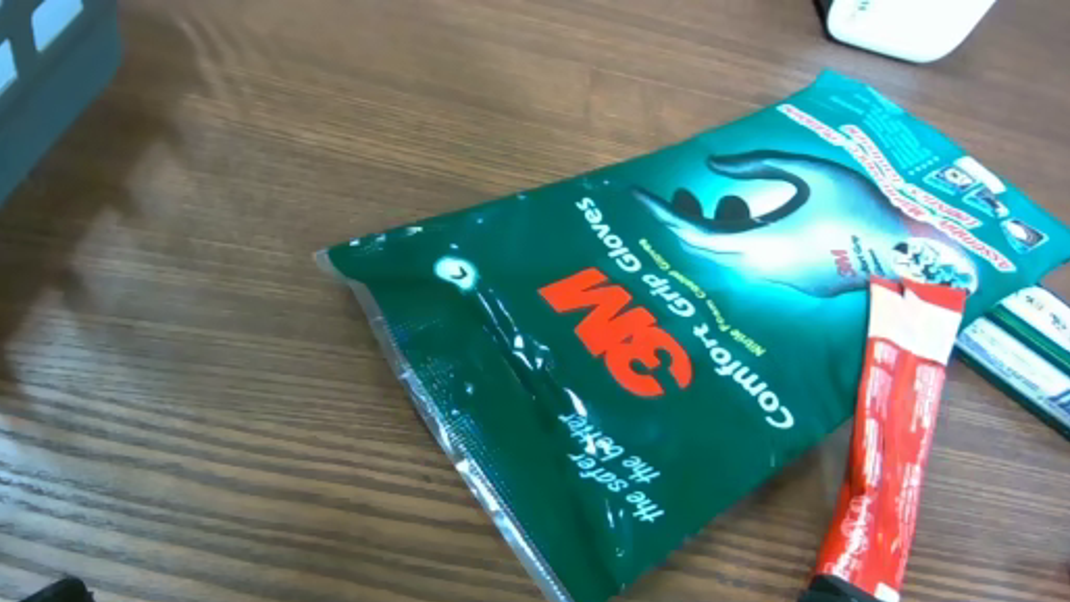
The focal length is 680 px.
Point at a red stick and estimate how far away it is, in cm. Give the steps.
Pixel: (885, 450)
Opposite edges: (854, 431), (929, 448)
Apparent size = sqrt((929 - 854)^2 + (448 - 431)^2) = 77 px
Real size: about 2.6 cm
Distance = focal length * real size / apparent size = 680 * 2.6 / 77 = 23.0 cm
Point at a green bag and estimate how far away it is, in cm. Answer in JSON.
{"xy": [679, 332], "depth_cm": 23.0}
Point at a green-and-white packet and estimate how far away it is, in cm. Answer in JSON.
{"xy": [1054, 357], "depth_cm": 26.2}
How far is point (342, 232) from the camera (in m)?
0.242
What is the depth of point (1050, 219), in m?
0.282
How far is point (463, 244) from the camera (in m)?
0.238
